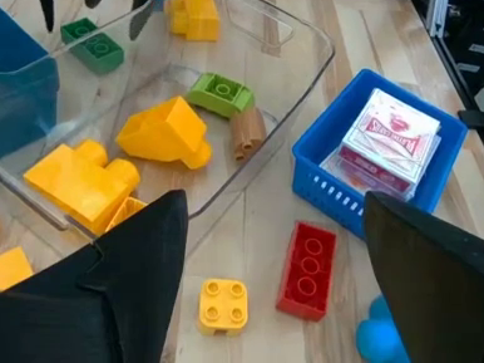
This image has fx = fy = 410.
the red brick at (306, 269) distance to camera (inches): 12.0
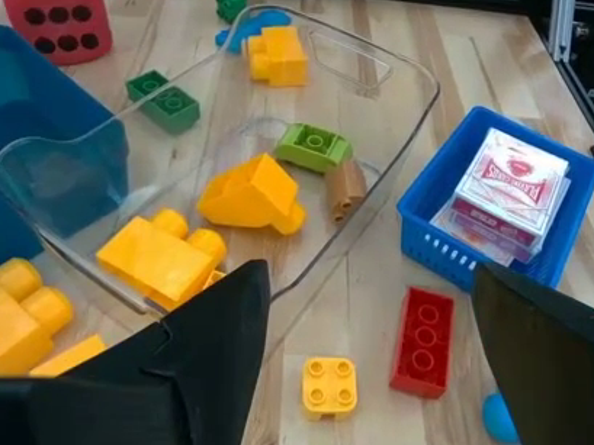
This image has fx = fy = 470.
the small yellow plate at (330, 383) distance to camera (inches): 10.9
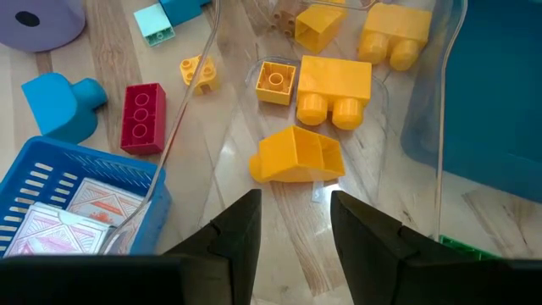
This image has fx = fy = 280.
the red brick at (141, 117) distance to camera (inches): 10.2
